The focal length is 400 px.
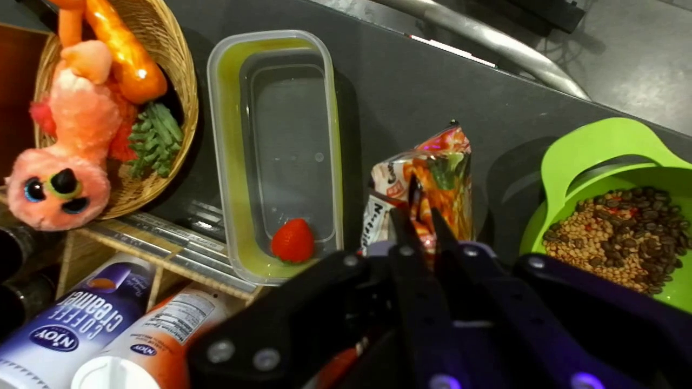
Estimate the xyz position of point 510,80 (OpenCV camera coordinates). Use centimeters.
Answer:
(15.9, -11.1, 38.6)

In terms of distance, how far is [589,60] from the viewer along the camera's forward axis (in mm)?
1140

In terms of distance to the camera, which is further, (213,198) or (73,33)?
(213,198)

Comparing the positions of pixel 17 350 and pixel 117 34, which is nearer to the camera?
pixel 17 350

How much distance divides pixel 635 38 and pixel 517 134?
3.406ft

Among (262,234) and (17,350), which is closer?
(17,350)

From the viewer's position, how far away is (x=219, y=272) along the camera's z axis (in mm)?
396

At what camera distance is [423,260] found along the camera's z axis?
0.406 feet

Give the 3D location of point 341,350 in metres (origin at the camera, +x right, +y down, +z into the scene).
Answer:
(-0.002, 0.046, 0.116)

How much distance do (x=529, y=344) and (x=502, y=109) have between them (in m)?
0.353

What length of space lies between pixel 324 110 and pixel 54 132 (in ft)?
0.847

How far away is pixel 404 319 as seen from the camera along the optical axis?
0.292 ft

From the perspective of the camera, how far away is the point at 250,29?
1.352ft

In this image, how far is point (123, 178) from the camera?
1.443ft

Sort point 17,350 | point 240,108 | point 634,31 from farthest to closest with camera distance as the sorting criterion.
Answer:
point 634,31, point 240,108, point 17,350

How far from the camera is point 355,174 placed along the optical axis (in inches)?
16.88

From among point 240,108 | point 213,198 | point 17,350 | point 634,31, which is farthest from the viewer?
point 634,31

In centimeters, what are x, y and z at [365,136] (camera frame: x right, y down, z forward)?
(2.0, -6.1, 41.8)

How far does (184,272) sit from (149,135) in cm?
13.6

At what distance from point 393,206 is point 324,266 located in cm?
6.3

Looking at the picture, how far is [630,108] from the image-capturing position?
1157mm

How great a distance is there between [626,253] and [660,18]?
1080mm

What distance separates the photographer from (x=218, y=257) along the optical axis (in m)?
0.420
